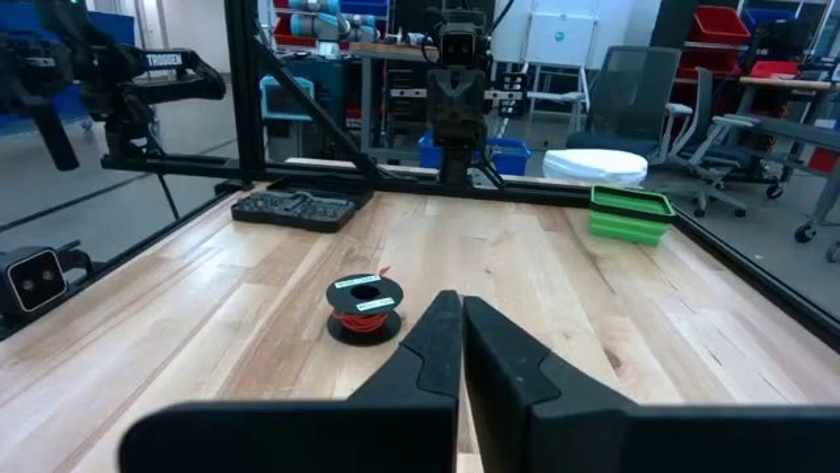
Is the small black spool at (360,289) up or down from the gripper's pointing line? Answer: down
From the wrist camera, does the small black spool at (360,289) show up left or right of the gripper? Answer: left
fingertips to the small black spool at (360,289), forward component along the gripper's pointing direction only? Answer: 243 mm
